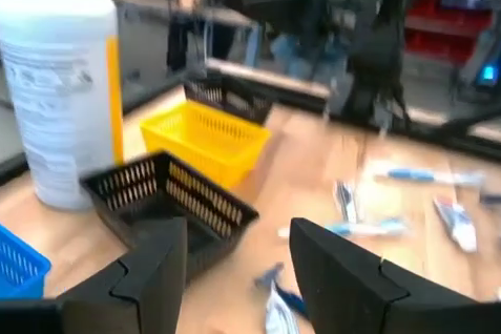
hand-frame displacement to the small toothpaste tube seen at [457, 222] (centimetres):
right by 29.0 / down by 13.7 / forward by 27.1
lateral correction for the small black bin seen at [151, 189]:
left
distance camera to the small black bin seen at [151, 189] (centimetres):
40.9
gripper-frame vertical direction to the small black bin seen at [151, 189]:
down
